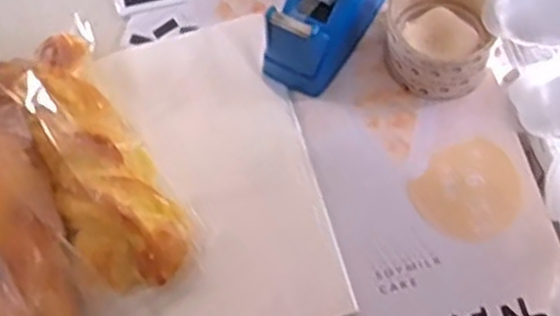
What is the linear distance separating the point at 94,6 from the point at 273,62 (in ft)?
0.546

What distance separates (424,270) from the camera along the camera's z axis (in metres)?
0.520

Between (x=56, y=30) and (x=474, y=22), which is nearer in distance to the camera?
(x=474, y=22)

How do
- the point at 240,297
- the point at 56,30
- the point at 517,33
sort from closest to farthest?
the point at 517,33
the point at 240,297
the point at 56,30

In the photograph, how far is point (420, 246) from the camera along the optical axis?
20.74 inches

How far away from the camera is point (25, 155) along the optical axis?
0.535 meters

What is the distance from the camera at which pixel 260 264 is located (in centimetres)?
52.2

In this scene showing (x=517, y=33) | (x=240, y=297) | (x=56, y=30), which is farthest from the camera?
(x=56, y=30)

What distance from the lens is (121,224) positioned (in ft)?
1.670

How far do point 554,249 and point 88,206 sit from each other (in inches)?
12.56

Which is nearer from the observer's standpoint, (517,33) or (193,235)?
(517,33)

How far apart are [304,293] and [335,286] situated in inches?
0.84

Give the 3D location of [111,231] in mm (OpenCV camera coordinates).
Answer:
(-112, 49, 513)

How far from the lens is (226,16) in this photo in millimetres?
623

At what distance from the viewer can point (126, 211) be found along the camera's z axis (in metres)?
0.509

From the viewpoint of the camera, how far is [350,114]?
57.1cm

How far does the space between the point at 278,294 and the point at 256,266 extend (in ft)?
0.081

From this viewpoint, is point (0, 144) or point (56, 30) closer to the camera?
point (0, 144)

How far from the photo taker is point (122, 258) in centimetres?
51.2

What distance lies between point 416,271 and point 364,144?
0.329ft

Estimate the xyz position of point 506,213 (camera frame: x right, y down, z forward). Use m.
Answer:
(0.159, 0.039, 0.530)

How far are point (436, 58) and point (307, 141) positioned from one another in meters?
0.111

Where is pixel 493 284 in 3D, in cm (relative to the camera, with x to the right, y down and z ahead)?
(14.6, 8.6, 51.3)
